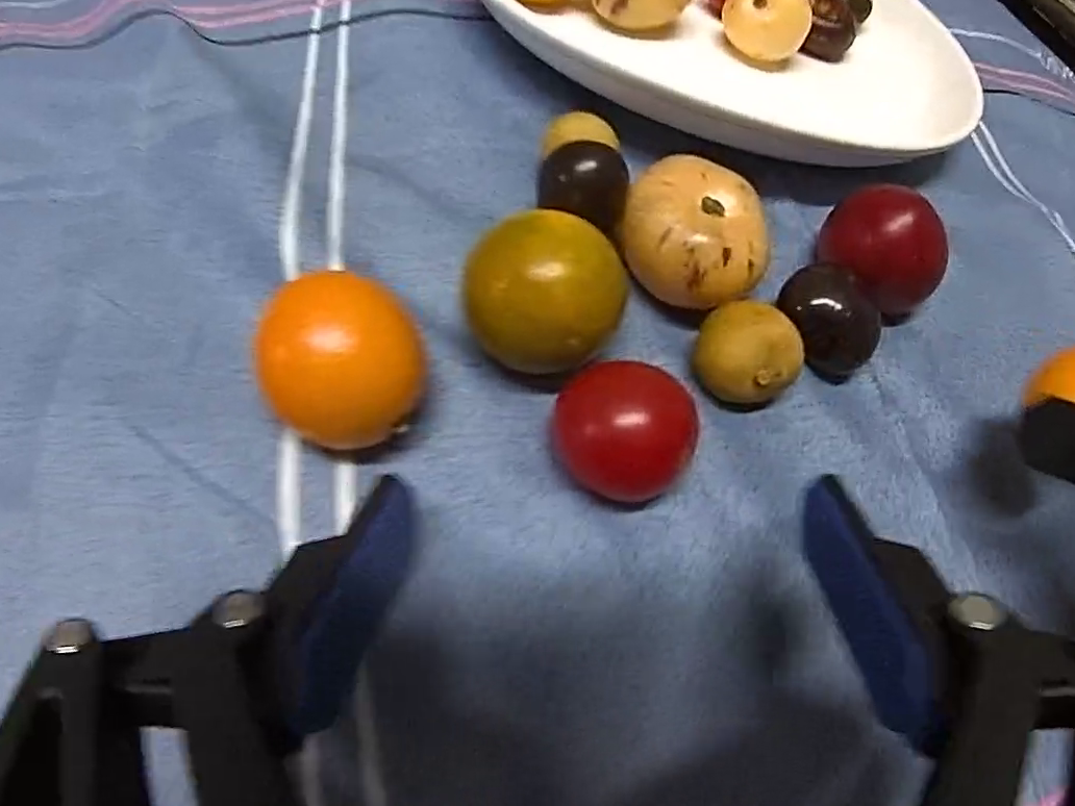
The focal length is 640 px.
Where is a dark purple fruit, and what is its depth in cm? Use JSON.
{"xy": [823, 298], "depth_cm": 16.7}
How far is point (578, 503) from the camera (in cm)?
14.0
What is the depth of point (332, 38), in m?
0.230
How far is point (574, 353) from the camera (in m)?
0.142
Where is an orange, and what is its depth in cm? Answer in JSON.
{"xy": [336, 345], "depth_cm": 11.8}
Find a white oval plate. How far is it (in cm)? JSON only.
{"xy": [904, 96], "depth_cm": 27.9}
